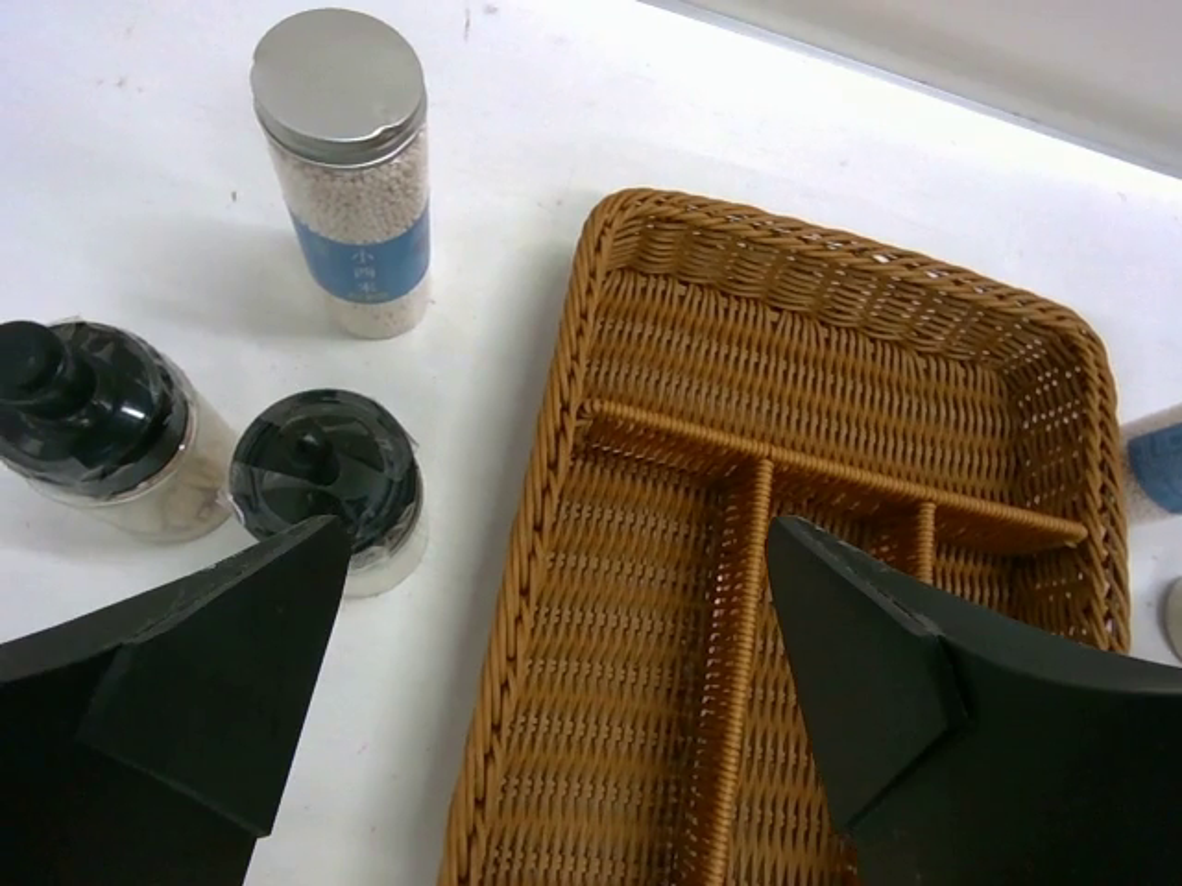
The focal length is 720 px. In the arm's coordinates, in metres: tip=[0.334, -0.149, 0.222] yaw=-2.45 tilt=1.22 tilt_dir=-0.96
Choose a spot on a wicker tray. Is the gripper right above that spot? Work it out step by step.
Wicker tray: pixel (758, 364)
Going straight down, the gripper lands at: (473, 627)
Error right in the picture ≈ 0.151 m
Error up in the picture ≈ 0.143 m
Picture right, in the arm's axes = (cos(yaw), sin(yaw)) = (cos(-2.45), sin(-2.45)) = (-0.770, -0.638)
Picture up, in the arm's axes = (-sin(yaw), cos(yaw)) = (0.638, -0.770)
Move = error right × picture right + error up × picture up = 0.151 × (-0.770, -0.638) + 0.143 × (0.638, -0.770) = (-0.025, -0.206) m
New position = tip + move = (0.334, -0.149) + (-0.025, -0.206) = (0.309, -0.355) m
Length of the move = √((-0.025)² + (-0.206)²) = 0.208 m
Lined up (within 0.02 m)? 0.208 ≥ 0.02, so no
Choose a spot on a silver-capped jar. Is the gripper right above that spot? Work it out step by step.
Silver-capped jar: pixel (338, 87)
Going straight down, the gripper lands at: (473, 627)
Error right in the picture ≈ -0.064 m
Error up in the picture ≈ 0.164 m
Picture right, in the arm's axes = (cos(yaw), sin(yaw)) = (cos(-2.45), sin(-2.45)) = (-0.770, -0.638)
Picture up, in the arm's axes = (-sin(yaw), cos(yaw)) = (0.638, -0.770)
Move = error right × picture right + error up × picture up = -0.064 × (-0.770, -0.638) + 0.164 × (0.638, -0.770) = (0.154, -0.085) m
New position = tip + move = (0.334, -0.149) + (0.154, -0.085) = (0.488, -0.234) m
Length of the move = √(0.154² + (-0.085)²) = 0.176 m
Lined up (within 0.02 m)? 0.176 ≥ 0.02, so no
